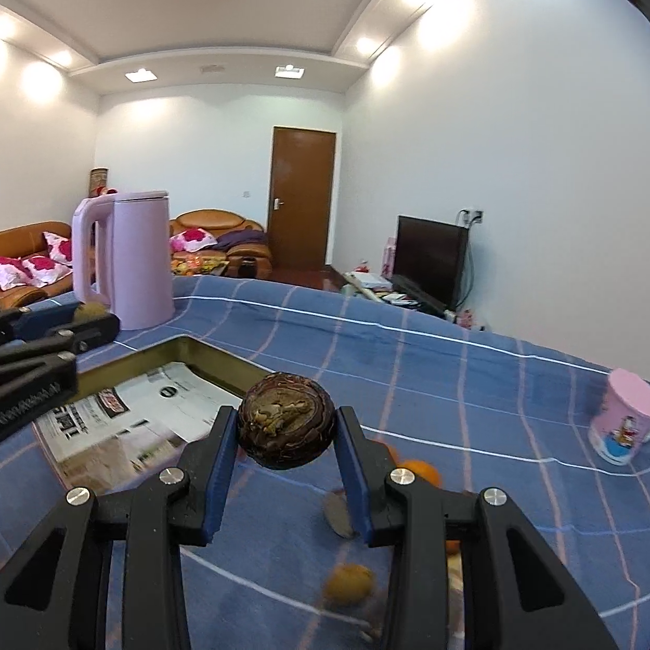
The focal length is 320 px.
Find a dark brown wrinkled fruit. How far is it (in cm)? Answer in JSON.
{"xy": [286, 428], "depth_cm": 10.4}
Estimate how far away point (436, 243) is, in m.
1.60
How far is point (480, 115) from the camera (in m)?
1.21
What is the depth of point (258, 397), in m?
0.11
